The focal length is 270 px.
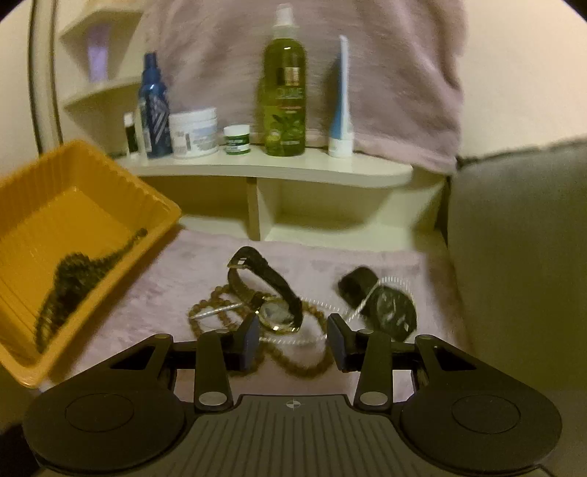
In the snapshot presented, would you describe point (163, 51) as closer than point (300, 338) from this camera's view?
No

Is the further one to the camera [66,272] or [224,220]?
[224,220]

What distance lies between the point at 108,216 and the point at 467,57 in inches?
20.91

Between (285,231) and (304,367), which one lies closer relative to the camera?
(304,367)

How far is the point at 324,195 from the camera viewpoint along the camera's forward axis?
0.371 meters

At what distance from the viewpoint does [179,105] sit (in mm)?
321

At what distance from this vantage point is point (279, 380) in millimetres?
180

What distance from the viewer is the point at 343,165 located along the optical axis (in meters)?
0.269

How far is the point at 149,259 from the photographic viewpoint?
0.292m

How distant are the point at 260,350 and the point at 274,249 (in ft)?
0.446

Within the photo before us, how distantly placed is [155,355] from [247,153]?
28.4 centimetres

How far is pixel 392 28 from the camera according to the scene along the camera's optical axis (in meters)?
0.211

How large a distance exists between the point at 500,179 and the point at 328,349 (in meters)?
0.215

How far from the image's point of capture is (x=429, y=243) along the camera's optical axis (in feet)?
1.094

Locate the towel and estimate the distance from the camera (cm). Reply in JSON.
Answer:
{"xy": [176, 272], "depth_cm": 27.8}

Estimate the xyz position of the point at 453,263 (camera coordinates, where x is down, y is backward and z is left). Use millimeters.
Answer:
(14, -267, -178)

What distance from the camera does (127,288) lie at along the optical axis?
250mm

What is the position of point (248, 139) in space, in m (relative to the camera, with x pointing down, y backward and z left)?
(-0.135, -0.310, 0.053)
